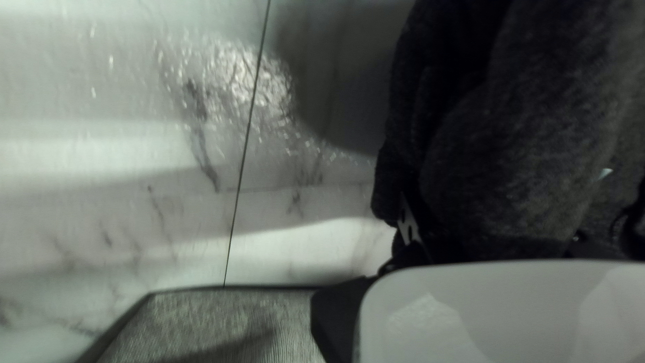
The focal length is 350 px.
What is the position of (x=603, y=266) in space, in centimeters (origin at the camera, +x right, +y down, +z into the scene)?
(6.5, 1.9, 7.9)

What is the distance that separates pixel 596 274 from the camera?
0.077 metres

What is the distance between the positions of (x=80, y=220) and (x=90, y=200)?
0.58 inches

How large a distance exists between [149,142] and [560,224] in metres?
0.166

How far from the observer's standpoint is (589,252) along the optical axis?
103 millimetres

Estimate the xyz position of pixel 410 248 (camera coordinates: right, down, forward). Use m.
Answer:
(0.032, 0.021, 0.115)

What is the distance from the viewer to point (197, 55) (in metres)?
0.154

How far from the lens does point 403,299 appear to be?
7.3 cm

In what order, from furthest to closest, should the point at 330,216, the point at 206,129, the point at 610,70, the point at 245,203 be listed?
the point at 330,216, the point at 245,203, the point at 206,129, the point at 610,70

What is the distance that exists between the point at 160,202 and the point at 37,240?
62mm

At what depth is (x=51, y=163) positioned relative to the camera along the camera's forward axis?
16.0 centimetres

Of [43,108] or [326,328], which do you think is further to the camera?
[43,108]

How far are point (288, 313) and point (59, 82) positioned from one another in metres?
0.192

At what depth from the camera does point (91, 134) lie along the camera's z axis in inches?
6.23

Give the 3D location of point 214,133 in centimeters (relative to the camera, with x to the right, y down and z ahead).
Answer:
(-5.0, -2.6, 18.3)

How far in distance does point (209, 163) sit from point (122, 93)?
0.056 metres

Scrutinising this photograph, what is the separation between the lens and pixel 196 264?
0.792ft

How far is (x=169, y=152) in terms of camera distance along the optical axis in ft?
0.587

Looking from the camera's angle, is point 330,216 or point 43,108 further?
point 330,216

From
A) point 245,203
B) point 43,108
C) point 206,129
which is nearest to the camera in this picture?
point 43,108

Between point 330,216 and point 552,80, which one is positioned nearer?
point 552,80

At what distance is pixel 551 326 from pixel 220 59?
15.1 cm

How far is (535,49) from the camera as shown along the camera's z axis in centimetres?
7.6
